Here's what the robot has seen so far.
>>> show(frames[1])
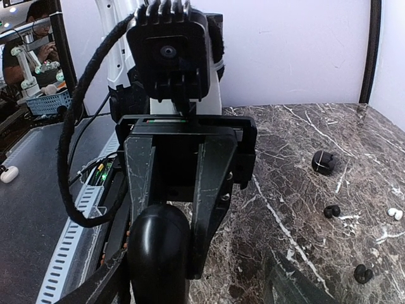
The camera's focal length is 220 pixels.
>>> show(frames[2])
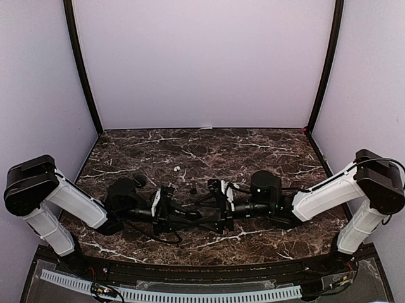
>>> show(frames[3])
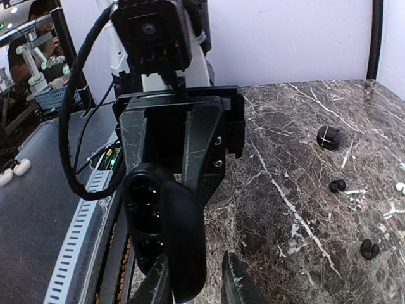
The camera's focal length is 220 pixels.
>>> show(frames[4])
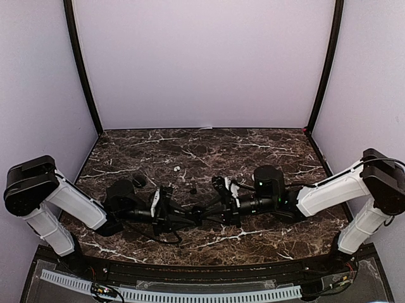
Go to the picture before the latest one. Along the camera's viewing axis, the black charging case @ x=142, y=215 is 3.7 inches out.
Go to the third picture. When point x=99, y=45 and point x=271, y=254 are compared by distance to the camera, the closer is point x=271, y=254.
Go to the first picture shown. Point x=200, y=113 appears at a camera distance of 6.2 inches.
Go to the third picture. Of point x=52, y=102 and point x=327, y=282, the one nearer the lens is point x=327, y=282.
